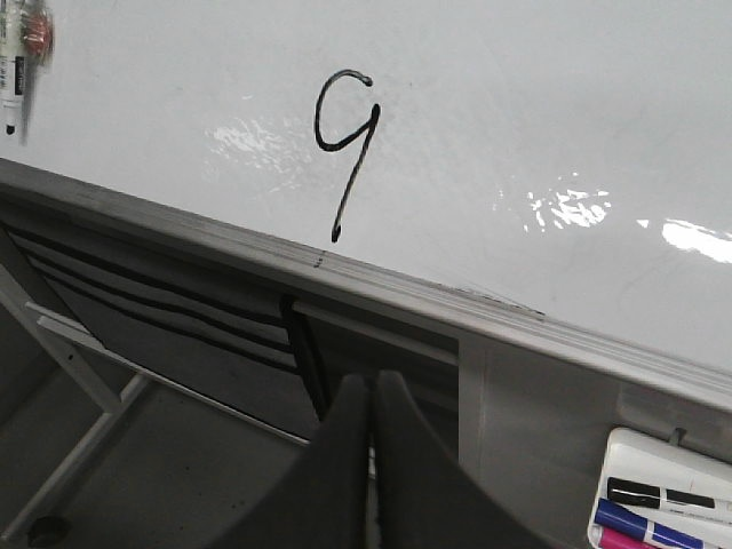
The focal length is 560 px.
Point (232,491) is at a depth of 110.2 cm.
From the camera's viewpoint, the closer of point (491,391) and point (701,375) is point (701,375).
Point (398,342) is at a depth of 44.0 cm.
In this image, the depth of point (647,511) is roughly 36.5 cm.
